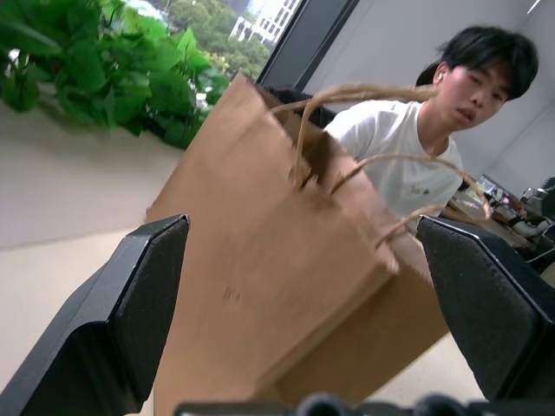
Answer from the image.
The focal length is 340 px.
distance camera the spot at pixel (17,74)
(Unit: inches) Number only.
12.5

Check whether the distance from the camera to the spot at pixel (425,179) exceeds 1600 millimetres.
No

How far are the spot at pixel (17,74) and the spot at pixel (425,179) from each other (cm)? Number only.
92.7

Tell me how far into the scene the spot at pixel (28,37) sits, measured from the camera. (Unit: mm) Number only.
293

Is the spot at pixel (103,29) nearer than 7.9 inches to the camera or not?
No

